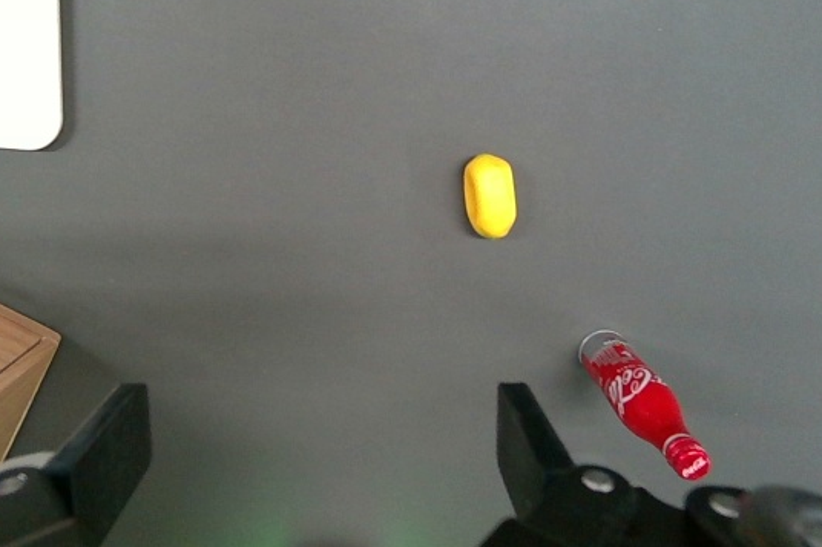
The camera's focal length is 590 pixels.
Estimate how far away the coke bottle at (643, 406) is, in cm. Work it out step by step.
Actual span ≈ 4.9 cm
Endpoints: (626, 423), (666, 386)
Span in pixels = √((666 - 626)² + (423 - 386)²) = 54 px
Depth = focal length · actual span / span in pixels = 590 · 4.9 / 54 = 53.5 cm
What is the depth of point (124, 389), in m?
0.134
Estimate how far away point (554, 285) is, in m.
0.614
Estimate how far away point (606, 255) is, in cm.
60.6
